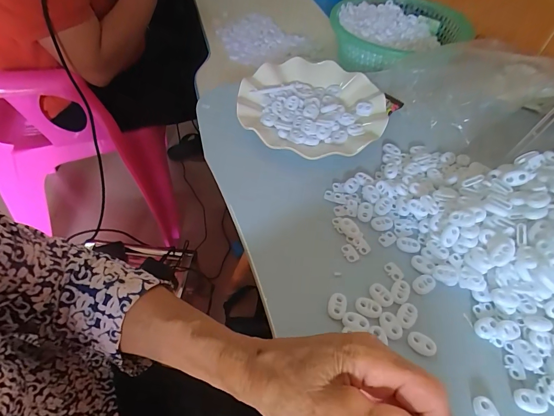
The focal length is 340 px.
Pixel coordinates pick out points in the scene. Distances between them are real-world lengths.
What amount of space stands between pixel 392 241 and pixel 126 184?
42.45 inches

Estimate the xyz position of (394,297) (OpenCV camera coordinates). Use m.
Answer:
(0.102, 0.078, 0.292)

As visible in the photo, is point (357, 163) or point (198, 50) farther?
point (198, 50)

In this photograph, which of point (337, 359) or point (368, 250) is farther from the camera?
point (368, 250)

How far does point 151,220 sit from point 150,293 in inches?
41.28

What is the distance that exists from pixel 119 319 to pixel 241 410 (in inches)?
9.98

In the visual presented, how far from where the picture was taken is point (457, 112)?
415mm

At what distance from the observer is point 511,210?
312 millimetres

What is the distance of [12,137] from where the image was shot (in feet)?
3.08

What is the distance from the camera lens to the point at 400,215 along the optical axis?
34.6cm

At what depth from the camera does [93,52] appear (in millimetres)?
641

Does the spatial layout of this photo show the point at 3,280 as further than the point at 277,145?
No

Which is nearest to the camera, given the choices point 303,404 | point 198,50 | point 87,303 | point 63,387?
point 303,404

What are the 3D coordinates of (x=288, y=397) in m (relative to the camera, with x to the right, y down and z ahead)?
(0.006, 0.103, 0.183)

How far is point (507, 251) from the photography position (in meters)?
0.29

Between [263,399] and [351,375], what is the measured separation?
51 millimetres

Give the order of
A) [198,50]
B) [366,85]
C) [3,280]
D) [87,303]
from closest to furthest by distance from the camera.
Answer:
1. [3,280]
2. [87,303]
3. [366,85]
4. [198,50]

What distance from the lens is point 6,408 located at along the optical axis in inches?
8.71

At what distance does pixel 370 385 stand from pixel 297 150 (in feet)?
0.81

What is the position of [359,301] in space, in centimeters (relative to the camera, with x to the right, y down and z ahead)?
(7.1, 8.0, 28.7)

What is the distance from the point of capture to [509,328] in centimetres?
27.4

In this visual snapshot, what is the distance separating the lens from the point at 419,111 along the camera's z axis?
437mm

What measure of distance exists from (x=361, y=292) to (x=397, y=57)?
0.40m
